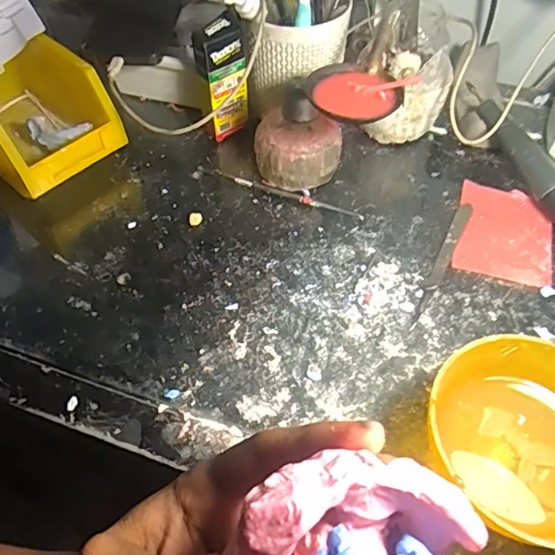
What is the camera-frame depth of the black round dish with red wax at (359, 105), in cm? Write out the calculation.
Edge pixels: (305, 79), (395, 110)
Actual span across the line of sight ≈ 7.2 cm
Apparent span = √((395 - 305)² + (110 - 79)²) = 95 px
Focal length ≈ 520 px
Depth = focal length × actual span / apparent span = 520 × 7.2 / 95 = 39.4 cm
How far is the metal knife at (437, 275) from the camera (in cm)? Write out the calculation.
Edge pixels: (468, 204), (409, 328)
Actual span across the line of sight ≈ 11.2 cm
Apparent span = √((468 - 409)² + (328 - 204)²) = 137 px
Depth = focal length × actual span / apparent span = 520 × 11.2 / 137 = 42.5 cm
